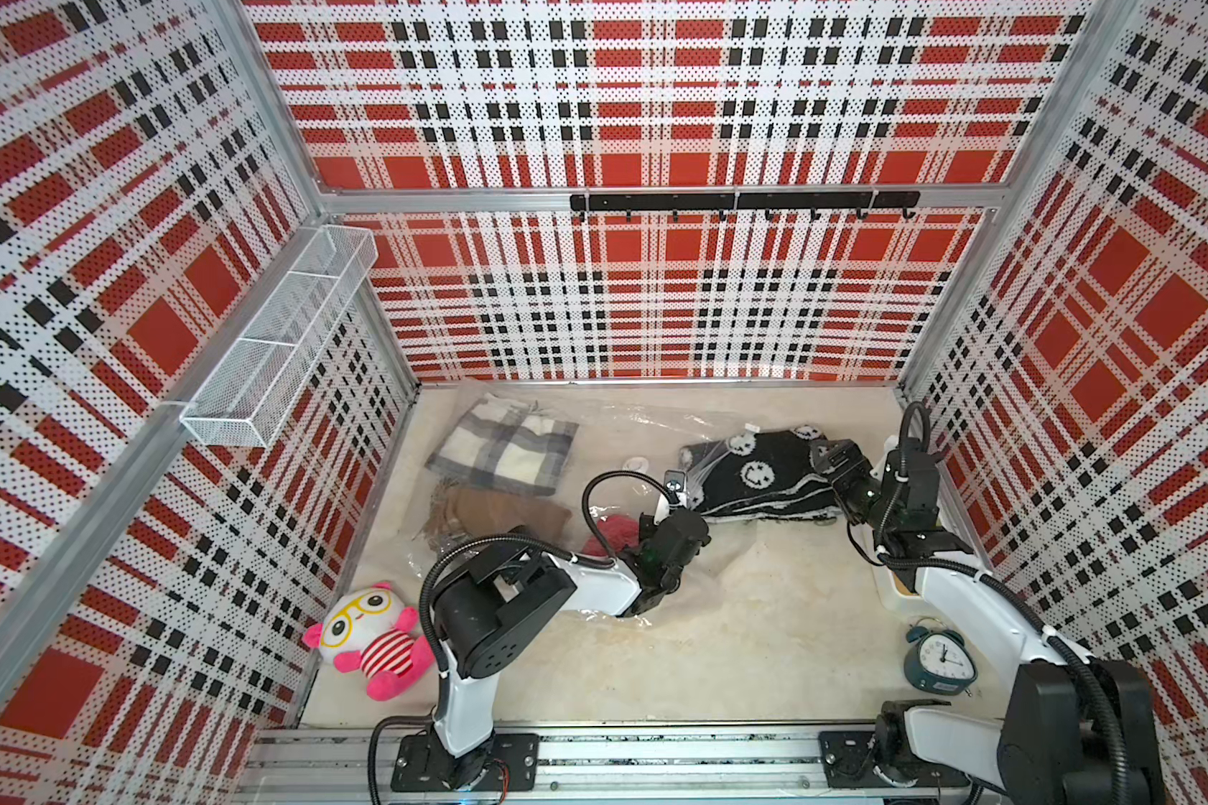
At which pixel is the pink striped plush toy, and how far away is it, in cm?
(368, 631), 79.0 cm
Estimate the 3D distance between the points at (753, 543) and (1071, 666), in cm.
54.5
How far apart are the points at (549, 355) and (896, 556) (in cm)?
86.5
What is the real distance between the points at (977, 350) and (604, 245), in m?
0.76
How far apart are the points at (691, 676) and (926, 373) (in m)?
0.86
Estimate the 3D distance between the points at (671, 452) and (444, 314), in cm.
57.0
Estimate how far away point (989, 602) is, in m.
0.52
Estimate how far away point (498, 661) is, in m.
0.50
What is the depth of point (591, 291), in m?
1.09
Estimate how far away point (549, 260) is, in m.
1.03
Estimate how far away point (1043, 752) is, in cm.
41.5
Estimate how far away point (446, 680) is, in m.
0.54
